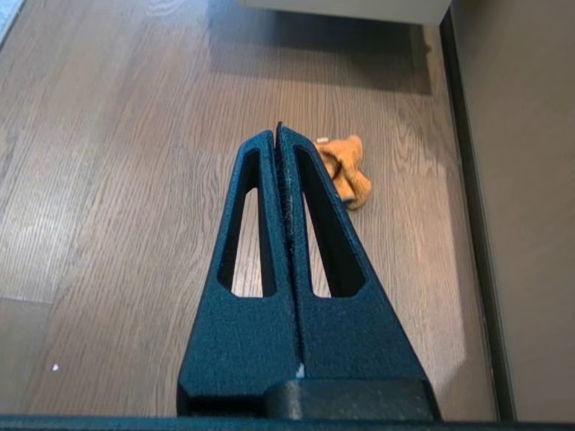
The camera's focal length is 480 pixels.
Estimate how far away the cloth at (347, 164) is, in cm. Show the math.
Actual size ~ 11.4 cm
Opposite edges: (336, 139), (365, 202)
Size in the image = sqrt((365 - 336)**2 + (202 - 139)**2) = 69 px
Depth = focal length * actual size / size in the image = 480 * 11.4 / 69 = 79.3 cm
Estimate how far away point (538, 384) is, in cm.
56.1
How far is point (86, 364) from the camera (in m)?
0.66
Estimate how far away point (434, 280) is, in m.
0.74
